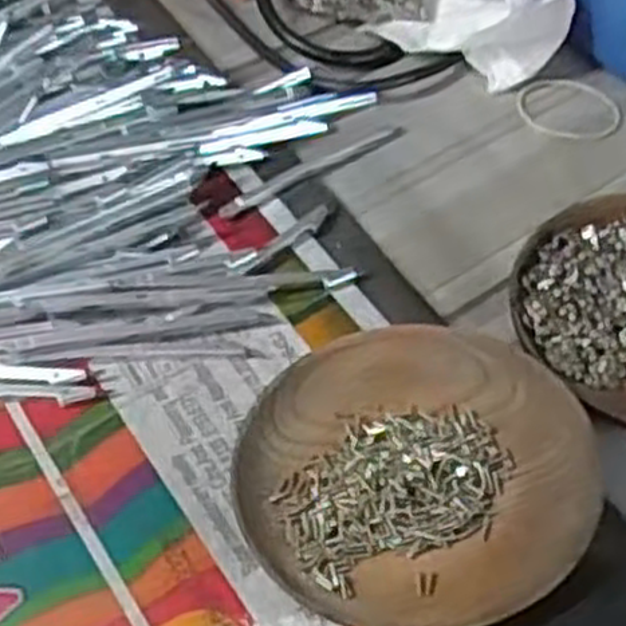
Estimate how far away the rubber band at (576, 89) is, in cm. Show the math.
Endpoints: (515, 103), (623, 115)
Actual size ≈ 5.0 cm
Size in pixels = √((623 - 515)² + (115 - 103)²) = 109 px
Focal length ≈ 1020 px
Distance from the camera = focal length × actual size / size in pixels = 1020 × 5.0 / 109 = 46.8 cm
